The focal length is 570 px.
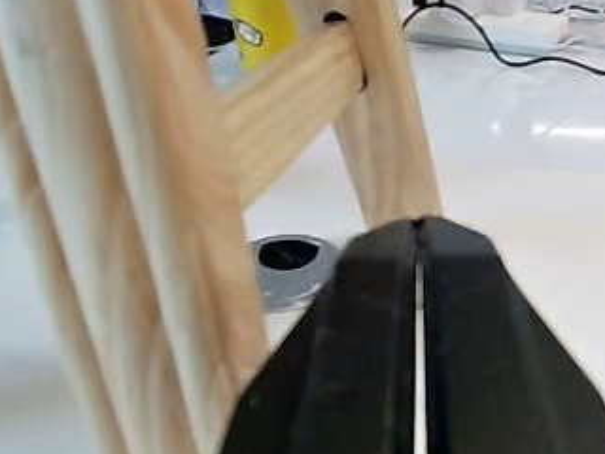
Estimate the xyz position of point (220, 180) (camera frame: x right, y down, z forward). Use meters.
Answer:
(-0.013, -0.007, 0.093)

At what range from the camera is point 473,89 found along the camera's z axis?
51.2 cm

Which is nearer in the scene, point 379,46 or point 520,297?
point 520,297

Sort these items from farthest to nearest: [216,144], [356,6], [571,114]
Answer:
[571,114], [356,6], [216,144]

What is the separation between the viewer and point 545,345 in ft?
0.211

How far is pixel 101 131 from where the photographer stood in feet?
0.299

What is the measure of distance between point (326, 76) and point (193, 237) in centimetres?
8.4

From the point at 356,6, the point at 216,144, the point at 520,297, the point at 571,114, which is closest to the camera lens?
the point at 520,297

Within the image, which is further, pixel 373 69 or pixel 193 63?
pixel 373 69

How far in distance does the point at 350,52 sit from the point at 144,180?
0.340 ft

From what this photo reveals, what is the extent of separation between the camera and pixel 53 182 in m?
0.096

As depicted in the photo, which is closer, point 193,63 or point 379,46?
point 193,63

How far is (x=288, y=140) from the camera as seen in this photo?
0.142 m

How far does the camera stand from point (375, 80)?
0.179 metres

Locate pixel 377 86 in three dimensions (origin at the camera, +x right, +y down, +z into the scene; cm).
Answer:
(2.4, -4.5, 18.0)

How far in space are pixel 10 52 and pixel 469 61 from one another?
1.830 ft

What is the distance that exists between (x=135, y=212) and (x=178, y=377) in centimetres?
2.8

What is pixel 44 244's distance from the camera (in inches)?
4.04

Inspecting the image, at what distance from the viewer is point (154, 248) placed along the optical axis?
9.2 centimetres

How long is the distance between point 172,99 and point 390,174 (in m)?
0.115

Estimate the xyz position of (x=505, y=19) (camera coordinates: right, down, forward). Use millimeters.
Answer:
(228, -235, 618)

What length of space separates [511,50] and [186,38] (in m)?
0.586

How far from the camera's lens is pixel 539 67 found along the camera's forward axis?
0.559 metres
